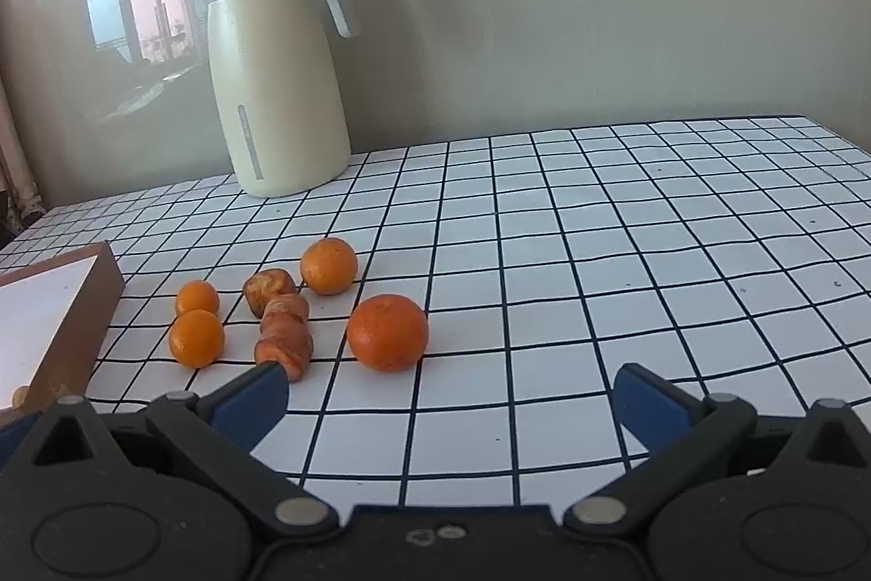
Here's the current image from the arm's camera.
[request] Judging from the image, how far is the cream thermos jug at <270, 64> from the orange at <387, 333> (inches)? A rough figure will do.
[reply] 13 inches
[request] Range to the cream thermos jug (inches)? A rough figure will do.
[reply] 17 inches
